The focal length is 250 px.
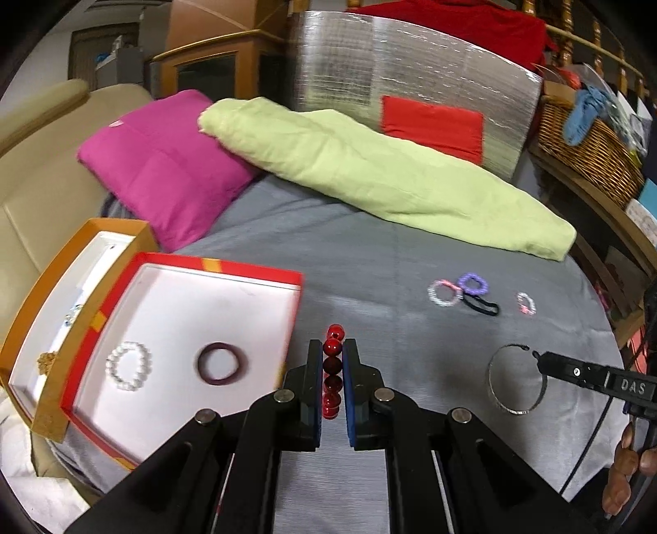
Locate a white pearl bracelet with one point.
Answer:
[128, 366]

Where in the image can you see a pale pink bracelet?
(446, 294)

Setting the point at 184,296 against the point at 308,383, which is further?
the point at 184,296

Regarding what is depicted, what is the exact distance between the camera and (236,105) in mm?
377

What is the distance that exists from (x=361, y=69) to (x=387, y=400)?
104.4cm

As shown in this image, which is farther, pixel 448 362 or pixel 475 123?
pixel 475 123

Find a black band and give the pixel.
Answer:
(483, 307)

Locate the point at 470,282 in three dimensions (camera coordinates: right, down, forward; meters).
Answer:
(0.230, 0.001, 0.360)

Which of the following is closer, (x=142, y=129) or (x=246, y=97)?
(x=142, y=129)

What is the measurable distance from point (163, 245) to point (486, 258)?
1.902ft

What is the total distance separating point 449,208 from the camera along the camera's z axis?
17.13 inches

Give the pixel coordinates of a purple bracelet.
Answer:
(474, 284)

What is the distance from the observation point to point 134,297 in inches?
11.00

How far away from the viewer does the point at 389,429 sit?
0.07 m

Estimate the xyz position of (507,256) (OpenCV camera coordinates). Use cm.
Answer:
(37.8, -5.4, 43.3)

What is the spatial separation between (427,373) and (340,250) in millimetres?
219

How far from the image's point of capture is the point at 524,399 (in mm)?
220

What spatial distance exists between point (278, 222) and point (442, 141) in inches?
28.67

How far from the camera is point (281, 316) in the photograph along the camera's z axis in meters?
0.28

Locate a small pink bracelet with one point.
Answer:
[527, 303]

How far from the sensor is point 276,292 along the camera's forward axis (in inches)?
11.96

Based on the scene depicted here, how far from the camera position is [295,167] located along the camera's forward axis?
1.343 feet

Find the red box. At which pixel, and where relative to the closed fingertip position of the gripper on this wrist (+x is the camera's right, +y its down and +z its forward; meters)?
(255, 273), offset (-0.090, -0.045, 0.172)
